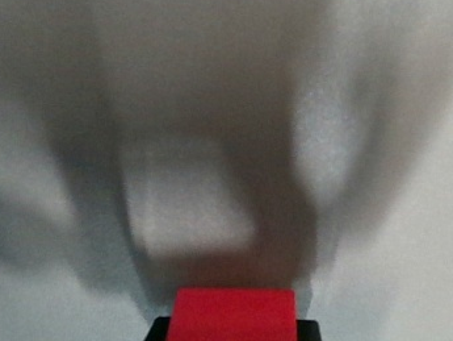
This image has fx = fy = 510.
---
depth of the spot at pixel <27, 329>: 160 millimeters
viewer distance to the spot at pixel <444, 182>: 126 millimeters
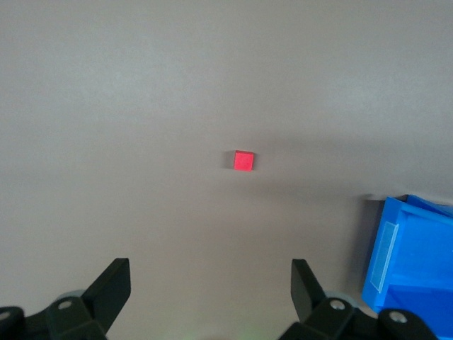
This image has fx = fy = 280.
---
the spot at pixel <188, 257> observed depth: 618 millimeters
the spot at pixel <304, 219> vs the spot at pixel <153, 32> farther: the spot at pixel <304, 219>
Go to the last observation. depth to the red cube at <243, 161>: 549 millimeters
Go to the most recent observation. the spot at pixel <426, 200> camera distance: 574 millimeters
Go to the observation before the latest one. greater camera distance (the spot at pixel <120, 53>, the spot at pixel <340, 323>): the spot at pixel <340, 323>
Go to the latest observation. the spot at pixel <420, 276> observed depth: 630 millimeters
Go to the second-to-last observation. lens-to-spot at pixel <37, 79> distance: 108 millimeters
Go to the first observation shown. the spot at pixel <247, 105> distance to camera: 112 millimeters
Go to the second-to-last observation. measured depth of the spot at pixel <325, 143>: 119 millimeters
